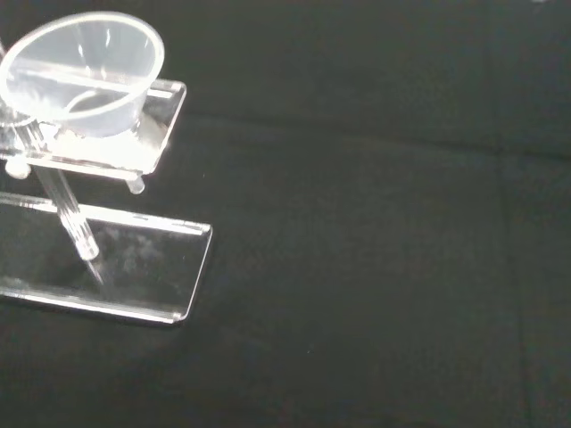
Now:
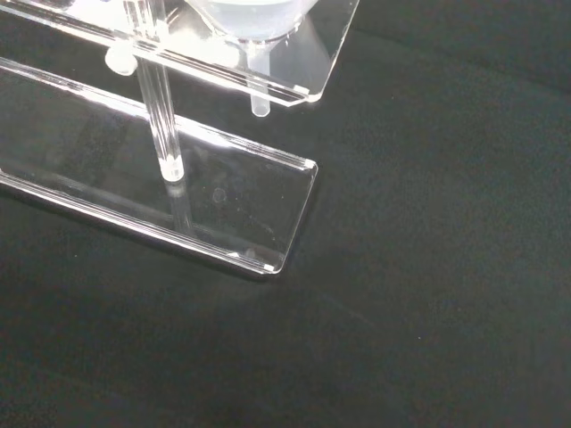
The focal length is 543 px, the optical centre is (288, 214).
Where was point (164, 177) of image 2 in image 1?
[82, 257]
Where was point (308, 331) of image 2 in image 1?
[213, 362]
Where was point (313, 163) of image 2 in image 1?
[209, 227]
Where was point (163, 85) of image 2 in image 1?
[62, 183]
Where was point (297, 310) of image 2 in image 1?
[203, 347]
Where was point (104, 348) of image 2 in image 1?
[40, 404]
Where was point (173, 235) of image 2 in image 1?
[93, 304]
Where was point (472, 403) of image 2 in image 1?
[355, 397]
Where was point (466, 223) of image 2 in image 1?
[338, 254]
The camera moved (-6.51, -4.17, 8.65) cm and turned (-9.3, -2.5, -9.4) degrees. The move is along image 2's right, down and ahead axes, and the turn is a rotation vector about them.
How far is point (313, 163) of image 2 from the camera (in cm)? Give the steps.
Match in image 1: (209, 227)
Lens distortion: small
Without the rotation = (209, 227) rotated by (9.3, 2.5, 9.4) degrees = (238, 128)
Shift in x = 238 - 313 = -75 px
Pixels from centre = 238 - 288 = -50 px
Depth = (focal length × move right - pixels from centre × move ahead) / shift = (543 × (-6.51) - (-50) × 8.65) / (-75) = (-3534.93 - (-432.5)) / (-75) = -3102.43 / (-75) = 41.4 cm
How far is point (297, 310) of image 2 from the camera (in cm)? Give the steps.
Match in image 1: (203, 347)
Lens distortion: small
Without the rotation = (203, 347) rotated by (9.3, 2.5, 9.4) degrees = (216, 243)
Shift in x = 216 - 297 = -81 px
Pixels from centre = 216 - 288 = -72 px
Depth = (focal length × move right - pixels from centre × move ahead) / shift = (543 × (-6.51) - (-72) × 8.65) / (-81) = (-3534.93 - (-622.8)) / (-81) = -2912.13 / (-81) = 36.0 cm
